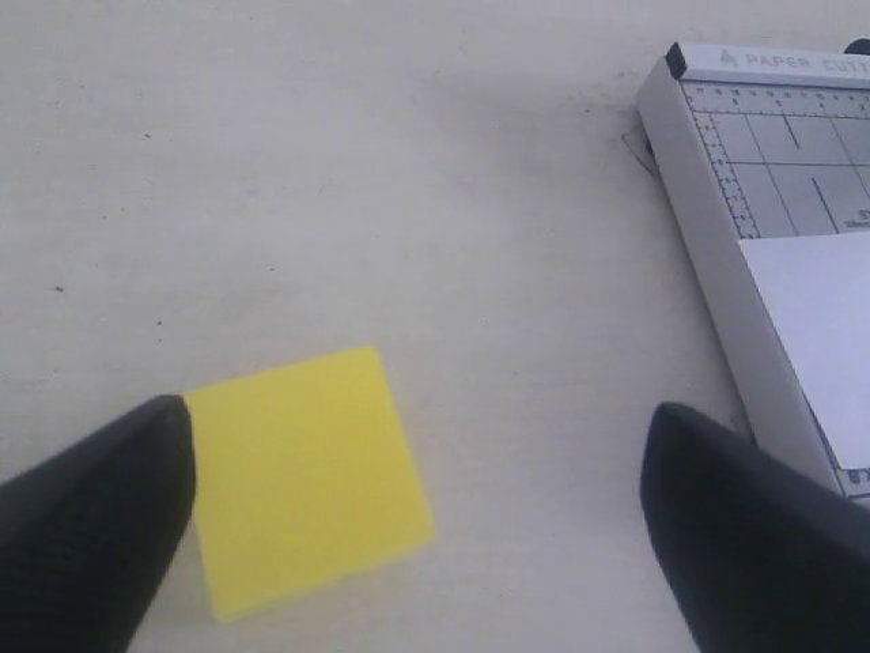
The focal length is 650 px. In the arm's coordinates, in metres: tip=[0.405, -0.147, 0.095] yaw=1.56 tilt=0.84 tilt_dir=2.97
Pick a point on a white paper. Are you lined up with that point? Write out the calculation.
White paper: at (810, 278)
Where the gripper would land if lowered straight down: (371, 510)
Gap right in the picture ~ 0.185 m
Gap up in the picture ~ 0.108 m
Picture right, in the arm's axes = (cos(yaw), sin(yaw)) = (cos(1.56), sin(1.56)) = (0.011, 1.000)
Picture up, in the arm's axes = (-sin(yaw), cos(yaw)) = (-1.000, 0.011)
Move = gap right * picture right + gap up * picture up = 0.185 * (0.011, 1.000) + 0.108 * (-1.000, 0.011) = (-0.106, 0.186) m
Target = tip + move = (0.405, -0.147) + (-0.106, 0.186) = (0.299, 0.039) m
Length of the move = sqrt((-0.106)**2 + 0.186**2) = 0.214 m
Lined up (within 0.02 m)? 0.214 >= 0.02, so no
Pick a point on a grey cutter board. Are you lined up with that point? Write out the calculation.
Grey cutter board: at (759, 129)
Where the gripper would land if lowered straight down: (371, 510)
Gap right in the picture ~ 0.182 m
Gap up in the picture ~ 0.191 m
Picture right, in the arm's axes = (cos(yaw), sin(yaw)) = (cos(1.56), sin(1.56)) = (0.011, 1.000)
Picture up, in the arm's axes = (-sin(yaw), cos(yaw)) = (-1.000, 0.011)
Move = gap right * picture right + gap up * picture up = 0.182 * (0.011, 1.000) + 0.191 * (-1.000, 0.011) = (-0.189, 0.184) m
Target = tip + move = (0.405, -0.147) + (-0.189, 0.184) = (0.216, 0.037) m
Length of the move = sqrt((-0.189)**2 + 0.184**2) = 0.264 m
Lined up (within 0.02 m)? 0.264 >= 0.02, so no
